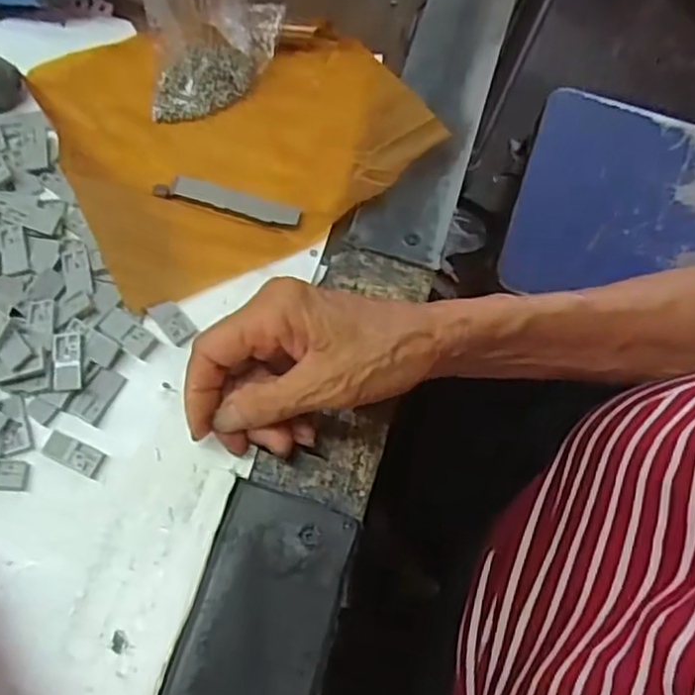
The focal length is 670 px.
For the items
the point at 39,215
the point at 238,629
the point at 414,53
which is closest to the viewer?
the point at 238,629

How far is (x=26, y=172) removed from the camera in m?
0.359

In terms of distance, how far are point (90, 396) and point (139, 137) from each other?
6.47 inches

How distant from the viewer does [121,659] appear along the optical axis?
27.0 centimetres

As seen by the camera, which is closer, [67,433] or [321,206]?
[67,433]

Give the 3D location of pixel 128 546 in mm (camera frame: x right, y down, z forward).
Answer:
(-100, 91, 291)

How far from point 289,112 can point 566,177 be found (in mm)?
818

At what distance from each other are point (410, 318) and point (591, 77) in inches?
54.43

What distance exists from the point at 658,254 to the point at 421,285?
0.832 meters

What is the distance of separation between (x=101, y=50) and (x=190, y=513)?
0.960 ft

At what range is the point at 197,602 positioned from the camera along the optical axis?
27.4cm

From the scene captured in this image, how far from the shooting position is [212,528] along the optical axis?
0.289m

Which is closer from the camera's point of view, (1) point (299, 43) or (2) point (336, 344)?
(2) point (336, 344)

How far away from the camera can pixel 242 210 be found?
362mm

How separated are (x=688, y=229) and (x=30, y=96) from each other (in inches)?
39.50

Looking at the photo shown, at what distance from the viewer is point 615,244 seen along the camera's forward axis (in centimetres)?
107.3

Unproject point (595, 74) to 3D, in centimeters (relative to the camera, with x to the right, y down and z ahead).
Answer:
(49.9, -55.7, 147.5)

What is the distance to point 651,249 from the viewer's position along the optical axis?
1.078 metres

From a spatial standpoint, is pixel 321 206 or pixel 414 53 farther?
pixel 414 53

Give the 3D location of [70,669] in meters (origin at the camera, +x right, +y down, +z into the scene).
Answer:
(-0.118, 0.138, 0.269)

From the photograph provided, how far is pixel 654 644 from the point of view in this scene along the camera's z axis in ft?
0.781

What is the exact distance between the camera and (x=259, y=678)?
10.39 inches

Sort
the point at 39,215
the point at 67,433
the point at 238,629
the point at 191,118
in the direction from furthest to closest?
the point at 191,118 > the point at 39,215 > the point at 67,433 > the point at 238,629
